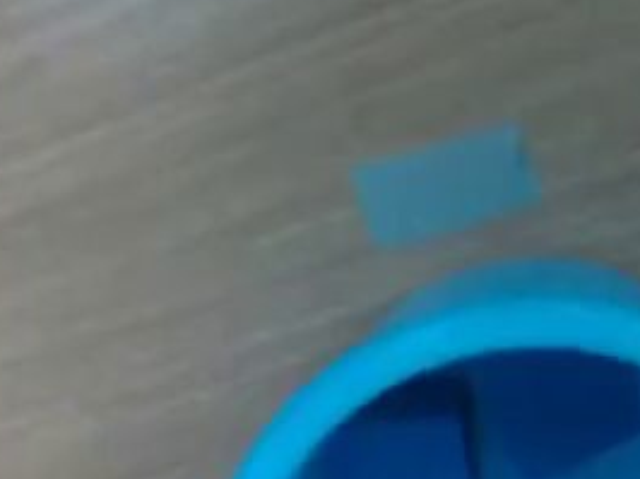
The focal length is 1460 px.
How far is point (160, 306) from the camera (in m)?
0.283
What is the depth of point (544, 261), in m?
0.278
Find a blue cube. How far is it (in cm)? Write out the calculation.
Location: (398, 465)
Endpoints: (322, 477), (475, 464)
Size in the image = √((475 - 322)² + (477 - 464)²) = 154 px
Actual size ≈ 2.7 cm
Distance from the camera = focal length · actual size / size in the image = 1460 · 2.7 / 154 = 25.6 cm
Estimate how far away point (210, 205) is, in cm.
28.0
